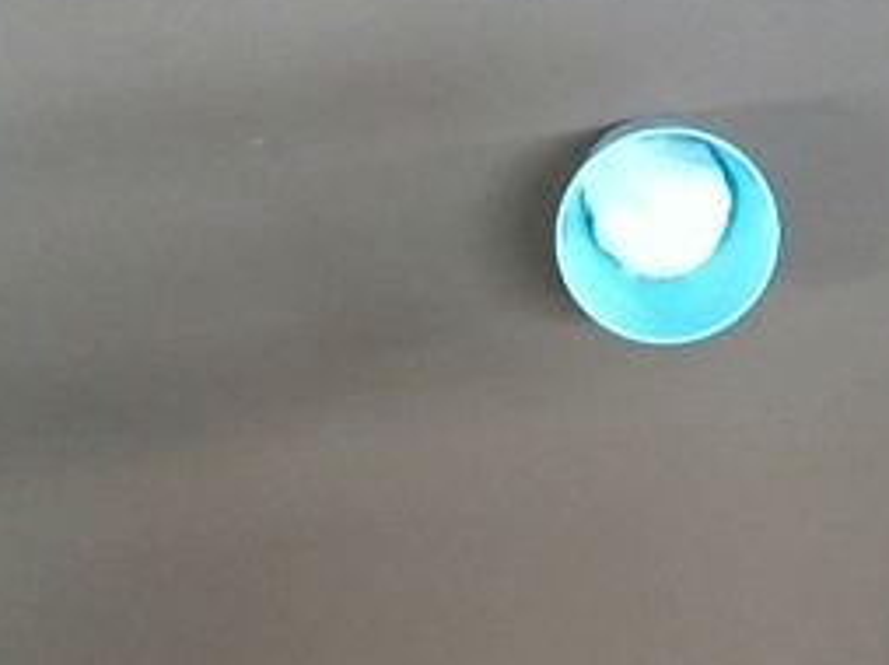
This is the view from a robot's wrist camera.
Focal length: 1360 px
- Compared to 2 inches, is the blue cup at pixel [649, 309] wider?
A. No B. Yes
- B.
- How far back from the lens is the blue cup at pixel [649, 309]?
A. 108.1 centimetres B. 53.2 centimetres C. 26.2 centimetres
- B.
